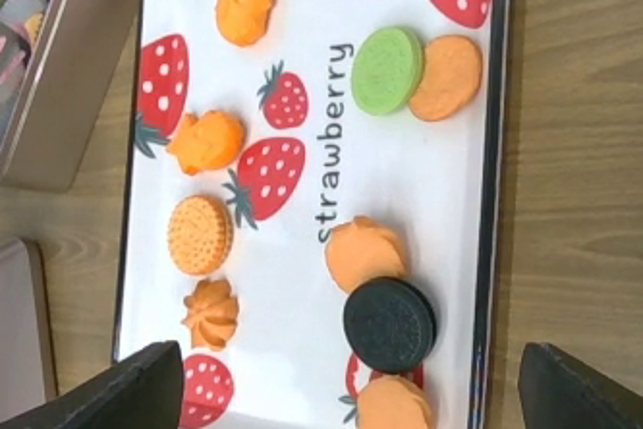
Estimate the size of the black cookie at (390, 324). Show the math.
Physical size ~ 4.5 cm
Opposite edges: (390, 279), (390, 373)
Size in the image = 373 - 279 = 94 px
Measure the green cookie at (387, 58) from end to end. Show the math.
Physical size ~ 4.3 cm
Opposite edges: (387, 28), (387, 113)
Size in the image = 113 - 28 = 85 px
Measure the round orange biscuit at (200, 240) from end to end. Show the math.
Physical size ~ 4.7 cm
Opposite edges: (200, 196), (200, 275)
Size in the image = 275 - 196 = 79 px
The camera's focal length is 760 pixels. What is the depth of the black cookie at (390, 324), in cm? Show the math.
Depth = focal length * physical size / size in the image = 760 * 4.5 / 94 = 36.4 cm
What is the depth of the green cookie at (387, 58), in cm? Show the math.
Depth = focal length * physical size / size in the image = 760 * 4.3 / 85 = 38.4 cm
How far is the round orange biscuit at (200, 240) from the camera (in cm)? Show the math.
Depth = focal length * physical size / size in the image = 760 * 4.7 / 79 = 45.2 cm
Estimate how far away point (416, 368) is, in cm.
35.7
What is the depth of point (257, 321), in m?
0.430
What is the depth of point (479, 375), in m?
0.332
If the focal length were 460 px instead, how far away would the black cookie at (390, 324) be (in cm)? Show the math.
Depth = focal length * physical size / size in the image = 460 * 4.5 / 94 = 22.0 cm
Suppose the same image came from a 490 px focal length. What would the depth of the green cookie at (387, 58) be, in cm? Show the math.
Depth = focal length * physical size / size in the image = 490 * 4.3 / 85 = 24.8 cm
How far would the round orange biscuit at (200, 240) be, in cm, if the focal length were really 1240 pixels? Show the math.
Depth = focal length * physical size / size in the image = 1240 * 4.7 / 79 = 73.8 cm
